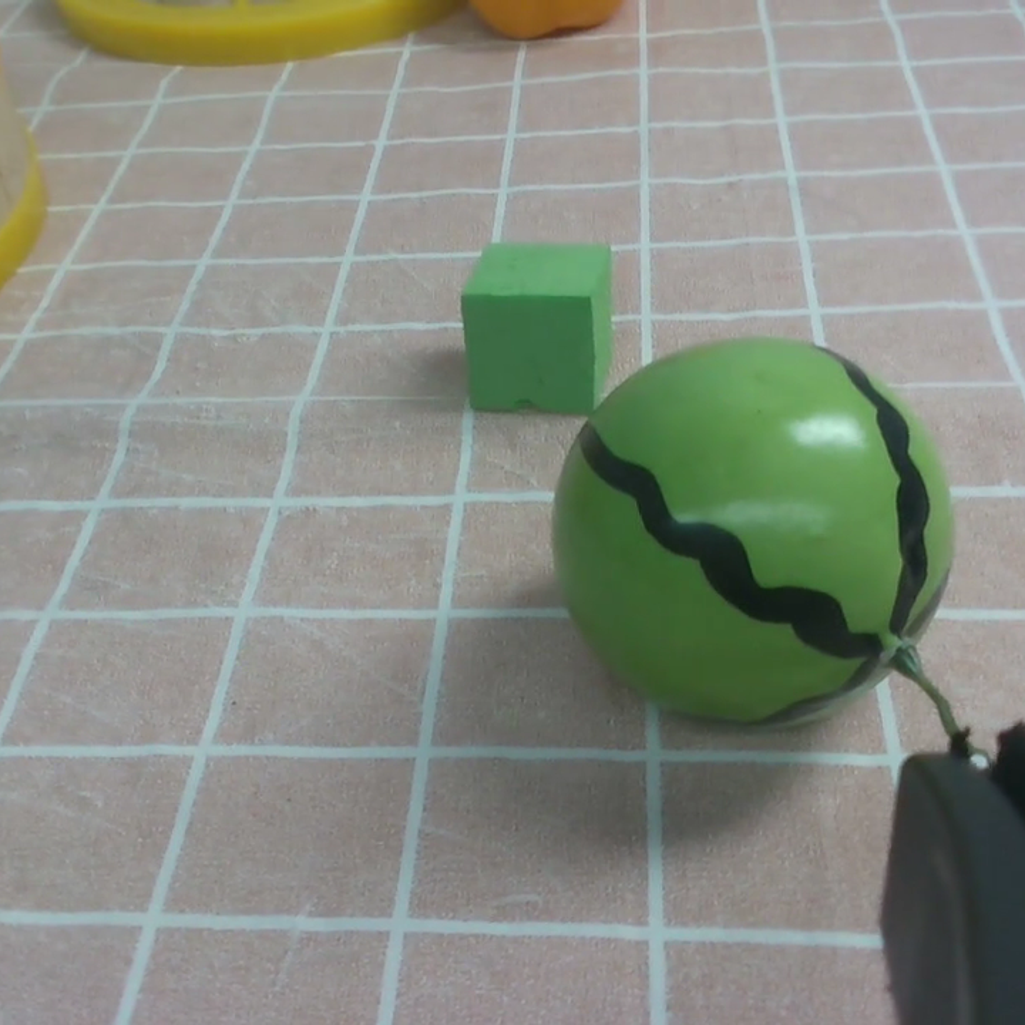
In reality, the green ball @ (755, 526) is 7.5 centimetres wide.
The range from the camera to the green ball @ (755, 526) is 22.7 centimetres.
